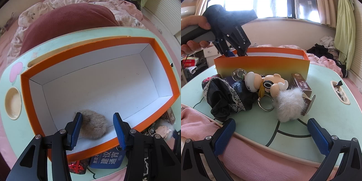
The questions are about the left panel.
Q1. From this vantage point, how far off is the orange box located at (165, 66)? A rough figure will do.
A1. 11 centimetres.

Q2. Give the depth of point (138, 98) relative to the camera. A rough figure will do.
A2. 15 centimetres.

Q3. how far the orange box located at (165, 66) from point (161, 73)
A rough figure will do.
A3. 2 centimetres.

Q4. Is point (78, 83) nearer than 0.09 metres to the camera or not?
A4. No.

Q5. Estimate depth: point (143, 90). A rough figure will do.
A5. 15 centimetres.

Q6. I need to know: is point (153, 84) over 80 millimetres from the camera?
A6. Yes.

